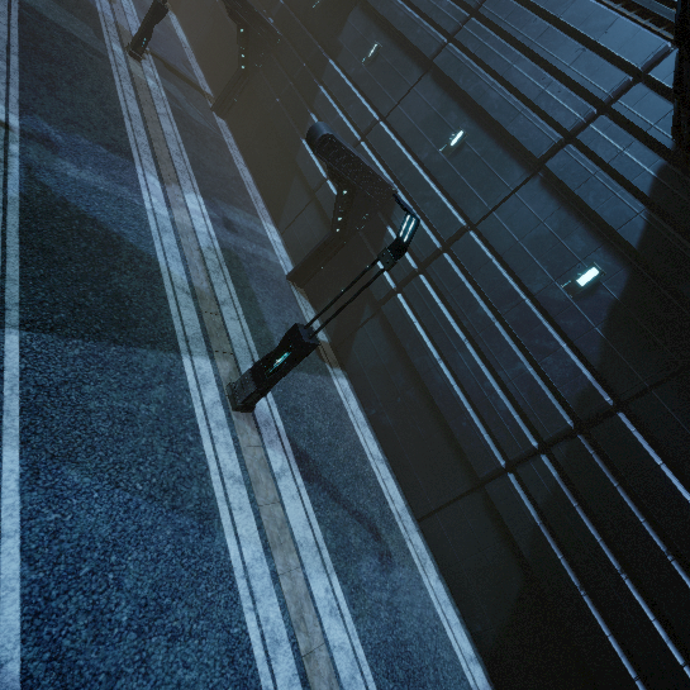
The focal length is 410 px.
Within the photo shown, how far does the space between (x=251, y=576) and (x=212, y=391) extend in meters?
3.71

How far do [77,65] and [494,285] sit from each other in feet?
50.5

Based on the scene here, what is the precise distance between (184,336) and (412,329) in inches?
246

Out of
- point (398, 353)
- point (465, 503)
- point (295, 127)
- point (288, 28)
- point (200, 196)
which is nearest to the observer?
point (465, 503)

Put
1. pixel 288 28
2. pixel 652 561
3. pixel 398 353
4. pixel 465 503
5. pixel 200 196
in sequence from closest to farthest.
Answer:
pixel 652 561 < pixel 465 503 < pixel 398 353 < pixel 200 196 < pixel 288 28

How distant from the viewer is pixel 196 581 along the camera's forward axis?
6.39 metres

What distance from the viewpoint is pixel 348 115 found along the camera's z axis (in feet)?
50.1

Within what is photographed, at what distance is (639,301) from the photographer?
871 cm

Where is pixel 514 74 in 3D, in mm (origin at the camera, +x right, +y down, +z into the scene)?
(4888, -7805, 11202)

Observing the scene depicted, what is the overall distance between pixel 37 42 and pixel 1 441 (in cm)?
1370

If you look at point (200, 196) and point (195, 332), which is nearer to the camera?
point (195, 332)

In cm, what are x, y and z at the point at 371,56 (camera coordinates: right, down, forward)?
(103, -1109, 1518)

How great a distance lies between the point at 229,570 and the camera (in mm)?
6846

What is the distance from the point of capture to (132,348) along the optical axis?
8.19 metres

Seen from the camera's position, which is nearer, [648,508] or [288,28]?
[648,508]

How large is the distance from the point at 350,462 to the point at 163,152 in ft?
39.9

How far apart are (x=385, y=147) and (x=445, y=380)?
8.41m

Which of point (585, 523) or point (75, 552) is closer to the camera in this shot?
point (75, 552)

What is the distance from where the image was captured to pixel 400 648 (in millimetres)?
8274

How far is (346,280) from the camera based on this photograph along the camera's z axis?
14.3 m

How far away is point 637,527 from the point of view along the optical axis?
26.4 ft

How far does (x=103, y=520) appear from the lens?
237 inches

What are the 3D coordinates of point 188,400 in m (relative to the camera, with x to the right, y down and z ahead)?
(-3.15, 1.11, 8.36)
